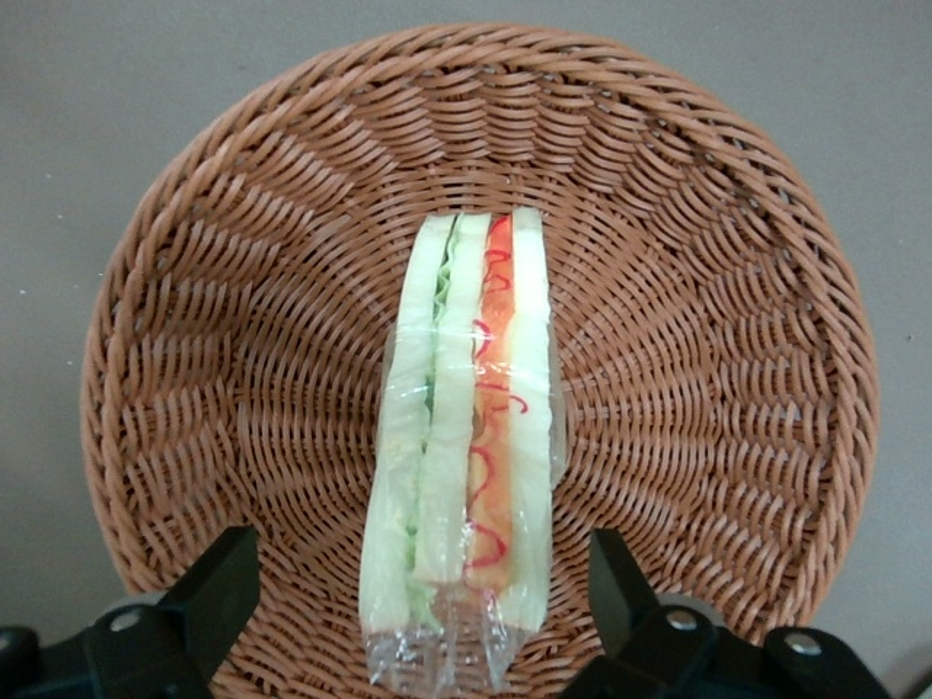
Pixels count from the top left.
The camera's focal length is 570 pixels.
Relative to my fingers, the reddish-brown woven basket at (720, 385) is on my right.
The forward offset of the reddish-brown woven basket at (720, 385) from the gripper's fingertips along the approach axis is 8.8 cm.
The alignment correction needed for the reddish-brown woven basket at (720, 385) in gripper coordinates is 12.2 cm right and 2.6 cm up.
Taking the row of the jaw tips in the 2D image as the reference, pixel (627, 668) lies below it.
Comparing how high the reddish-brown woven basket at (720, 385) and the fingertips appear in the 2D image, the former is higher.
